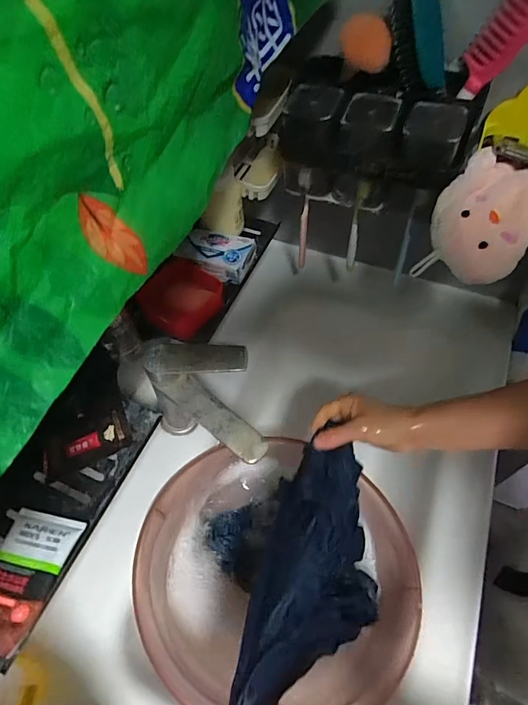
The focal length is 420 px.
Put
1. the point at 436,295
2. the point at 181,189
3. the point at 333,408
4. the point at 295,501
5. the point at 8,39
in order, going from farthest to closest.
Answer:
the point at 436,295 > the point at 333,408 > the point at 295,501 > the point at 181,189 > the point at 8,39

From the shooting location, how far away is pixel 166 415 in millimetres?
590

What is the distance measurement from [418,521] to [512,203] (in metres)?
0.42

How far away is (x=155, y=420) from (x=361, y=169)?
387mm

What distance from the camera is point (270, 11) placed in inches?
14.46

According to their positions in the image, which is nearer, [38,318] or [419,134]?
[38,318]

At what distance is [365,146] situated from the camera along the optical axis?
48.6cm

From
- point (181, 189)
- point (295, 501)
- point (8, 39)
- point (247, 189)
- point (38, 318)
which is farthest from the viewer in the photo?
point (247, 189)

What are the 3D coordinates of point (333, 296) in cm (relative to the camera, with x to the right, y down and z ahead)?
(12.6, -10.1, 74.8)

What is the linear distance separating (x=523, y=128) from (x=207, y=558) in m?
0.70

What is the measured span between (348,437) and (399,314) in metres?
0.35

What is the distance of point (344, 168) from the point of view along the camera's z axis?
0.52 metres

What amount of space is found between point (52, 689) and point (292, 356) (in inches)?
21.37

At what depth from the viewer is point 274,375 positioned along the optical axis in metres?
0.76

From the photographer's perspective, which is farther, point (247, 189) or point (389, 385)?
point (389, 385)

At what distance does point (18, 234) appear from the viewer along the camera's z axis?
0.585ft

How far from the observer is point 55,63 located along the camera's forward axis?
0.539 feet

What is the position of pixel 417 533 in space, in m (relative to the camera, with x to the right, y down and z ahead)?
(0.208, 0.246, 0.566)

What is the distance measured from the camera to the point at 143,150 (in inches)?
8.86

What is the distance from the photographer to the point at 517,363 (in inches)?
27.03

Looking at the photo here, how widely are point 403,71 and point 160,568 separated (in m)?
0.69

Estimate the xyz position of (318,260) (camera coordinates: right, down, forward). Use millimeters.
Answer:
(103, -174, 787)

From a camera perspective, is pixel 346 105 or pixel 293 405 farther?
pixel 293 405
